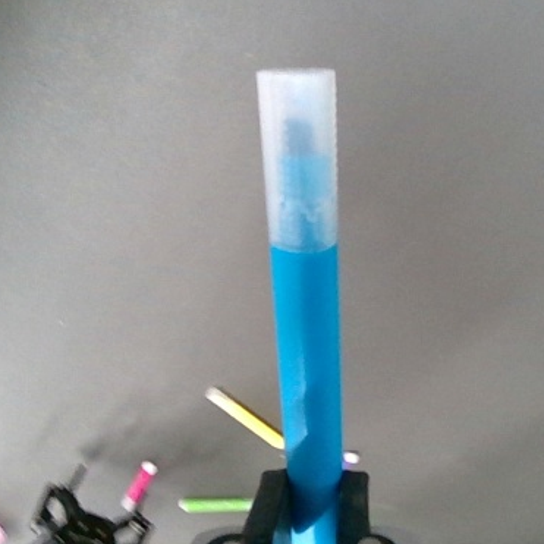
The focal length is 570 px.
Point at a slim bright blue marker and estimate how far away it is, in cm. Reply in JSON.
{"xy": [298, 98], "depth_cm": 10.8}
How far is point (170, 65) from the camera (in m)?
0.44
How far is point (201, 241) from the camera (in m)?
0.55
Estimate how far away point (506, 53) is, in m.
0.42
